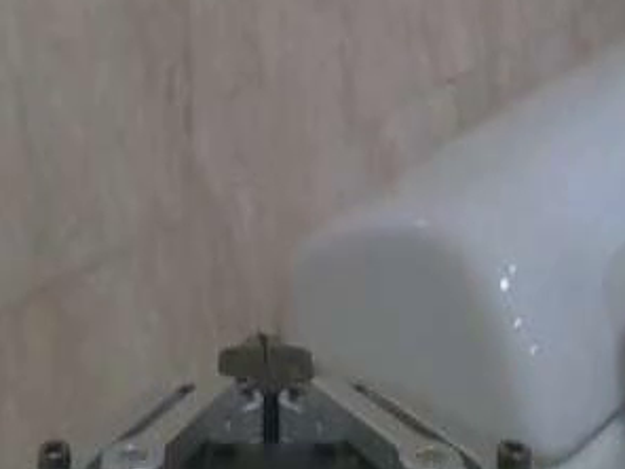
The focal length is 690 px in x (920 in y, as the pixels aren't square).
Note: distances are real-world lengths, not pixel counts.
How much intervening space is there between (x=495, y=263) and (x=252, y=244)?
17.6cm

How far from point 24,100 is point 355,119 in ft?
0.692

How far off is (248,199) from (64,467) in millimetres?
270

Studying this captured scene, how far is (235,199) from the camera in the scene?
385 millimetres

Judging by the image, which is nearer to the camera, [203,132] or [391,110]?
[203,132]

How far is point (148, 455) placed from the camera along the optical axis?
13.3cm

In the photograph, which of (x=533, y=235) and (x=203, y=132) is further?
(x=203, y=132)

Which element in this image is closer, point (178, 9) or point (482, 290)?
point (482, 290)

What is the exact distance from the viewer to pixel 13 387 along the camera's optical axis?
31.0 cm

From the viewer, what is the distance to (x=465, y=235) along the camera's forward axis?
0.854 ft

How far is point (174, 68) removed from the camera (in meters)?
0.358

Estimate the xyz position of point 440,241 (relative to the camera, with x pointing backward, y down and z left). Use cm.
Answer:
(-26.6, 0.1, -4.7)

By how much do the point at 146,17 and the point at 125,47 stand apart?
0.017m

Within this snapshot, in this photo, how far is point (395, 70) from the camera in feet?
1.523

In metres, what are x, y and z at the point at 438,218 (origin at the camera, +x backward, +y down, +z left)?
(-0.275, -0.005, -0.048)

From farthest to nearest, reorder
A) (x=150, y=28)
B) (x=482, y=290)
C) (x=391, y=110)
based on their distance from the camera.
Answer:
1. (x=391, y=110)
2. (x=150, y=28)
3. (x=482, y=290)

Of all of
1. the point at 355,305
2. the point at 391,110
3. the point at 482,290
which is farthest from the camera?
the point at 391,110

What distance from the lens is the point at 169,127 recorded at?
358 millimetres

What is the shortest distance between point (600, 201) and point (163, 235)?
20.6 cm

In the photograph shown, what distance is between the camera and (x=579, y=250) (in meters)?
0.251

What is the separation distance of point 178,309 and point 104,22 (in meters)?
0.119

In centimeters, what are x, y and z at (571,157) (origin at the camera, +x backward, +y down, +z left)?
(-28.6, -2.4, -10.3)

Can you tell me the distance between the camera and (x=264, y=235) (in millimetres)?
398
